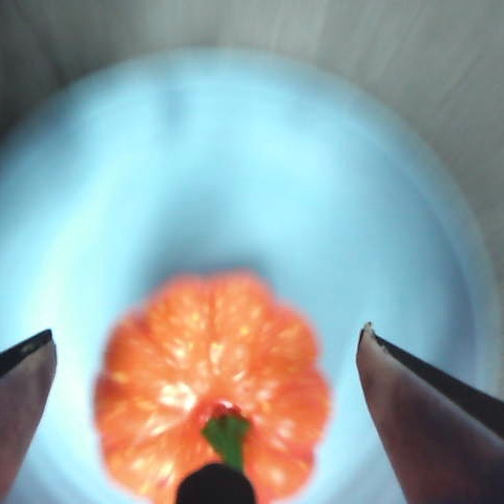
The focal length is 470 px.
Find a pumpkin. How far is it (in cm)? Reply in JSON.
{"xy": [215, 394], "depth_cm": 13.7}
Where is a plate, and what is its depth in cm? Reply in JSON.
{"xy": [210, 179], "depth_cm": 19.5}
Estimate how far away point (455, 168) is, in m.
0.203
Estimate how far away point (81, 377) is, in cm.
19.1
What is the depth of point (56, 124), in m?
0.172
